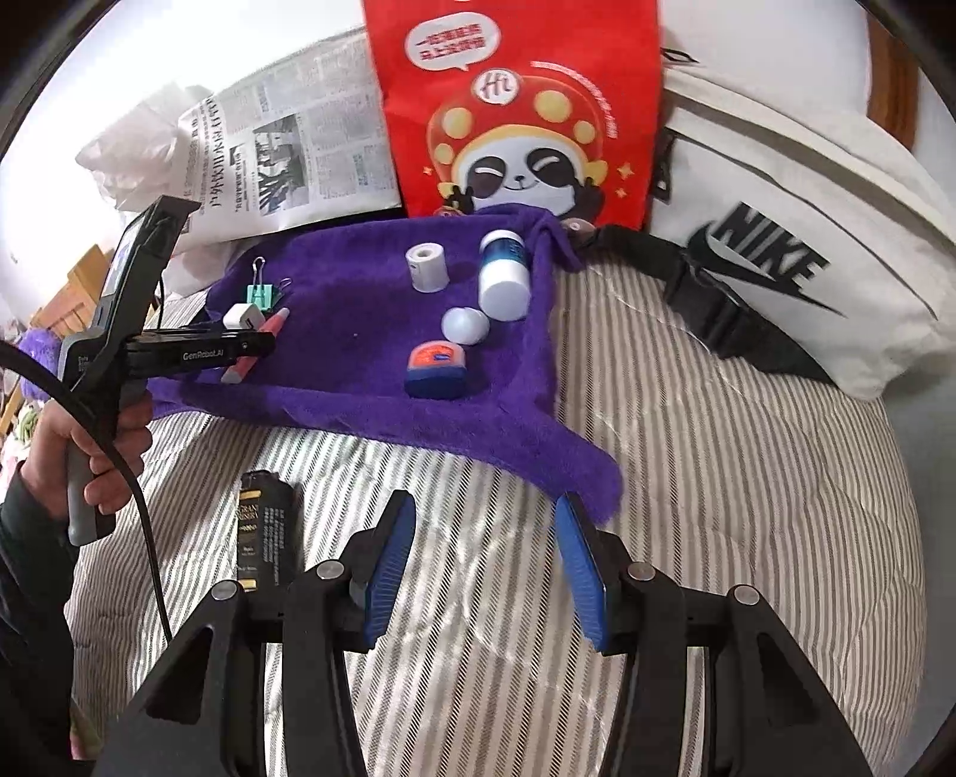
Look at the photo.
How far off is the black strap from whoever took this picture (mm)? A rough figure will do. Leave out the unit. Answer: 213
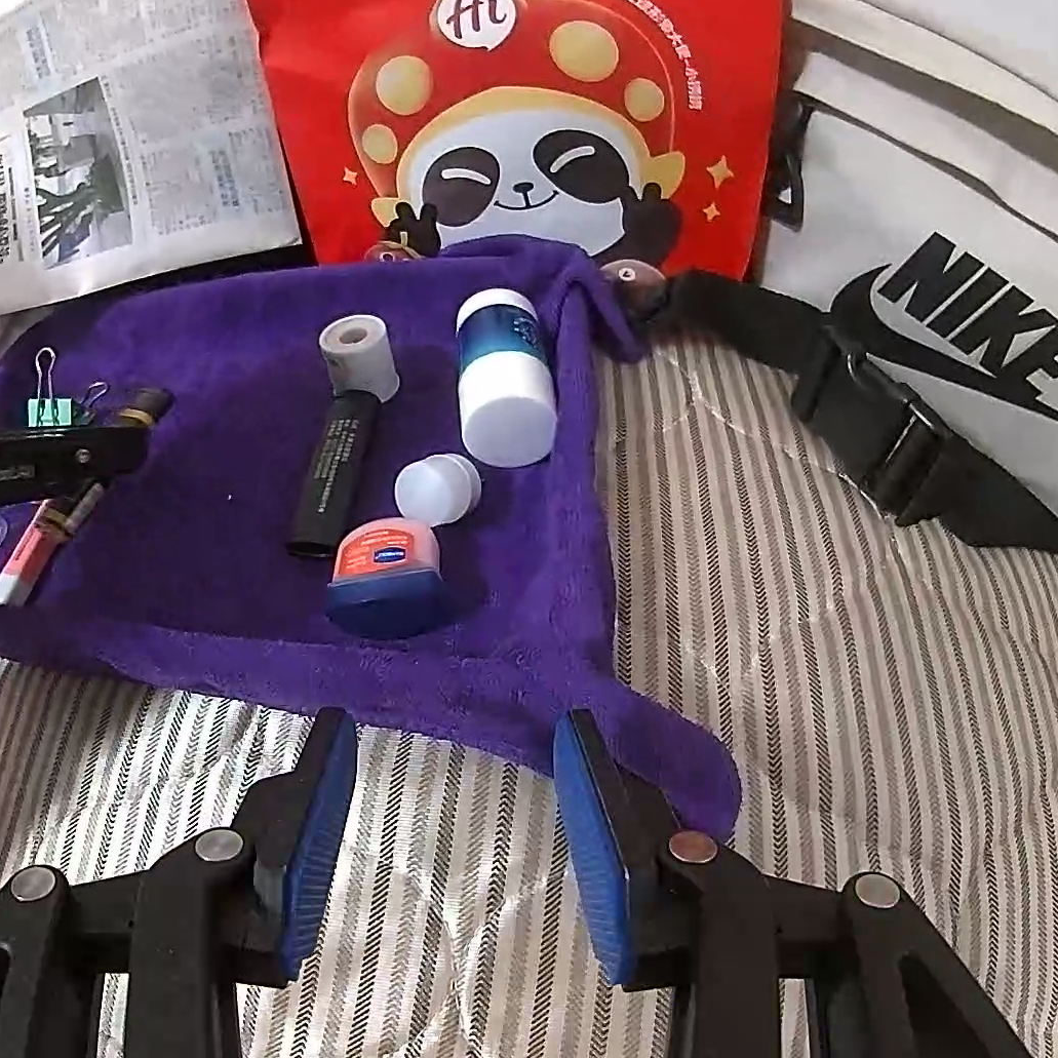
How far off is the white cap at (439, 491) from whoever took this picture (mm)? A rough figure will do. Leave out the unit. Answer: 205
